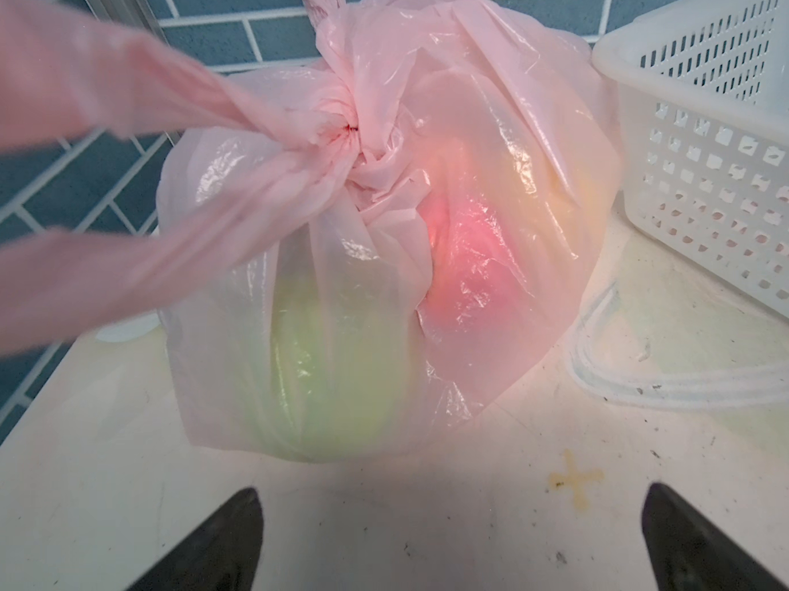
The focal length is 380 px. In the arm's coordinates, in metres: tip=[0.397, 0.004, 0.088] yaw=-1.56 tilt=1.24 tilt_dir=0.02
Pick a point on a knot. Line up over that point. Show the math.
Knot: at (351, 141)
Where the gripper would land: (462, 563)
Error right in the image ≈ -0.034 m
Error up in the image ≈ 0.099 m
Image right, in the arm's axes = (cos(yaw), sin(yaw)) = (cos(-1.56), sin(-1.56)) = (0.011, -1.000)
Image up, in the arm's axes = (-sin(yaw), cos(yaw)) = (1.000, 0.011)
Move = error right · image right + error up · image up = -0.034 · (0.011, -1.000) + 0.099 · (1.000, 0.011) = (0.099, 0.035) m
Target = tip + move = (0.397, 0.004) + (0.099, 0.035) = (0.496, 0.039) m
Distance to move = √(0.099² + 0.035²) = 0.105 m
Lined up to begin with (within 0.02 m)? 0.105 ≥ 0.02, so no
